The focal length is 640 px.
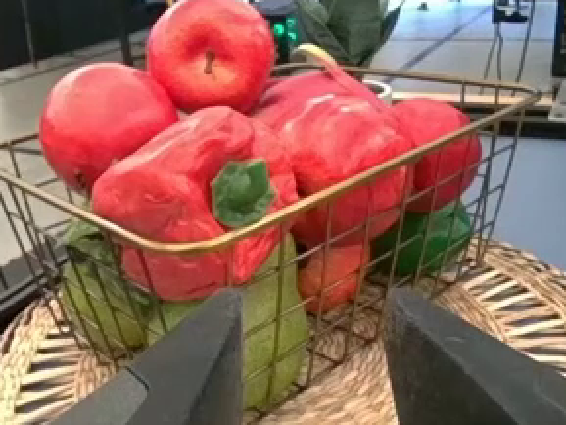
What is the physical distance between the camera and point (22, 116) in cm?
397.3

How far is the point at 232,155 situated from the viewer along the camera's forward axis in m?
0.248

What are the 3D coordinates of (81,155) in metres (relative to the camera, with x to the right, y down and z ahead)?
(-0.111, -0.031, 0.345)

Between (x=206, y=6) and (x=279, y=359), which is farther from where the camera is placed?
(x=206, y=6)

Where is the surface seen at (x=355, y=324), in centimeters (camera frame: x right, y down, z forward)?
(4.4, 6.8, 38.9)

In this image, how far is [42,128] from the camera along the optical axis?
361 mm

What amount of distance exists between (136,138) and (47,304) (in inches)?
6.25

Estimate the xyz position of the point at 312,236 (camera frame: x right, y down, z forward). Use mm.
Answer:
(14, 12, 317)

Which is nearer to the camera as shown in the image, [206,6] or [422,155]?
[422,155]

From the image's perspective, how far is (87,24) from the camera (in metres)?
5.321

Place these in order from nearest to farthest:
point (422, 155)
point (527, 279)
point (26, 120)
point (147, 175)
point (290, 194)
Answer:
point (147, 175)
point (290, 194)
point (422, 155)
point (527, 279)
point (26, 120)

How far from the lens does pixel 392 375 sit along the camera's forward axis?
10.2cm

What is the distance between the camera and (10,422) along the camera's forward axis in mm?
332

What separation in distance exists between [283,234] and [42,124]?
17.8 centimetres

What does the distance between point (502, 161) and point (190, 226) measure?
1.554ft

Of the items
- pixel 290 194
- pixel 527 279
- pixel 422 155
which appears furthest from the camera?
pixel 527 279

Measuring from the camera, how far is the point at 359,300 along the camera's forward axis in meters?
0.407

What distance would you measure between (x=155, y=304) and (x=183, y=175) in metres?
0.068

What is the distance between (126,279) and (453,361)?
8.88 inches

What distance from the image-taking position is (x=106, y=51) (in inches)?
210.88

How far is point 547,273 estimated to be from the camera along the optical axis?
426mm

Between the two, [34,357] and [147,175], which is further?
[34,357]

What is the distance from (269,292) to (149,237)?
0.067 metres
